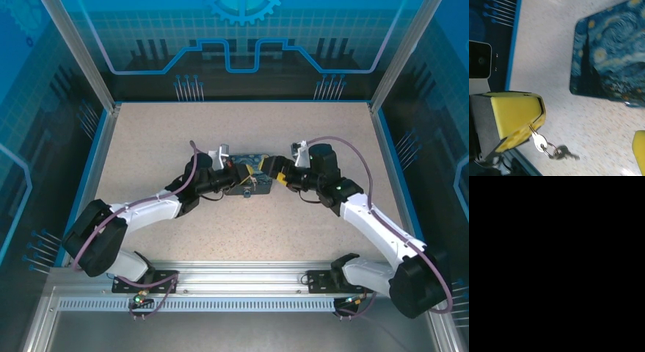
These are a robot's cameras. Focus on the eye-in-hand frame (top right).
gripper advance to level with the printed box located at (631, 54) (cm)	12.1
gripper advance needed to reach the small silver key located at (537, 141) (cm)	3.1
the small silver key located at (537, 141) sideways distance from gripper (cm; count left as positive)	1.0
